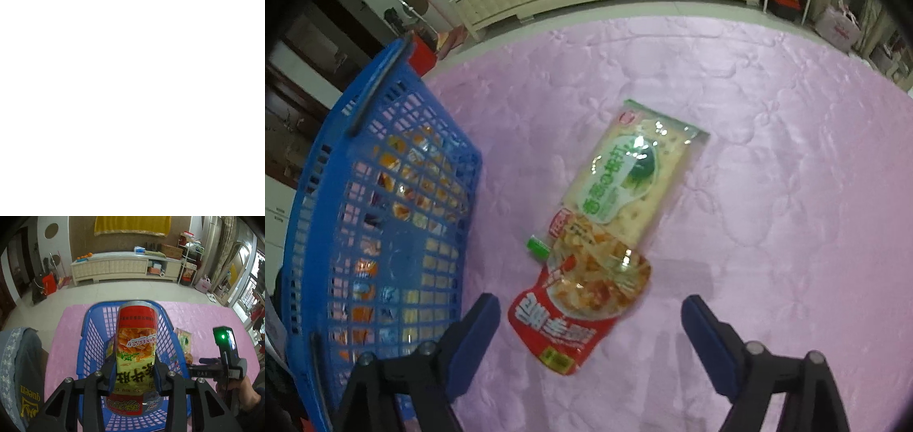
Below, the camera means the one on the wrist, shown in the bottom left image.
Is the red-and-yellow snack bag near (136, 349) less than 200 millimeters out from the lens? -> yes
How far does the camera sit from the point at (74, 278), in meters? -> 1.217
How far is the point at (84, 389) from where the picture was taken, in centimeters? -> 5.6
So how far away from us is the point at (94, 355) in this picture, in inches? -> 8.3
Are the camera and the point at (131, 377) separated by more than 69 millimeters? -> yes
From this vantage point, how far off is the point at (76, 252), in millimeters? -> 1170
